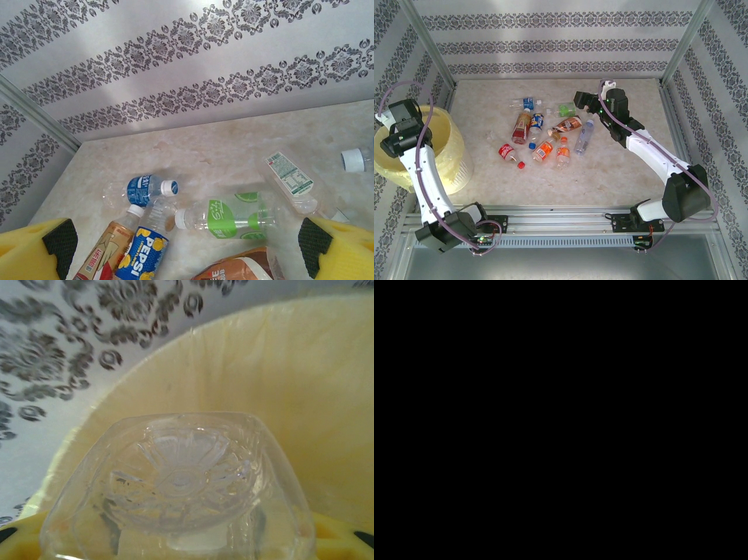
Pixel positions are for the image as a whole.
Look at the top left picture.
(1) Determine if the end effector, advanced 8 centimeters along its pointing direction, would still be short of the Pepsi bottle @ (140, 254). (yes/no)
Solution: yes
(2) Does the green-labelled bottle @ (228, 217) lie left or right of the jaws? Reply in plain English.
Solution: To bring the tool in line with the green-labelled bottle @ (228, 217), nudge it right.
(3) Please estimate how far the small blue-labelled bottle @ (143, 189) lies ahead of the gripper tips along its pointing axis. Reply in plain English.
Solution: For the fingertips to be even with the small blue-labelled bottle @ (143, 189), the arm must advance 27.9 centimeters.
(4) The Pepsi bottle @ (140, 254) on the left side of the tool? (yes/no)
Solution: yes
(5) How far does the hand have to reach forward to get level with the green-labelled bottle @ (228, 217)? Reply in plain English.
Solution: Depth-wise, along the approach, the green-labelled bottle @ (228, 217) lies in front of the fingers by 16.9 centimeters.
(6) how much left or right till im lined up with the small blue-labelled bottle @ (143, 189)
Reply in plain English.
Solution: With respect to the gripper tips, the lateral displacement of the small blue-labelled bottle @ (143, 189) is 8.1 centimeters left.
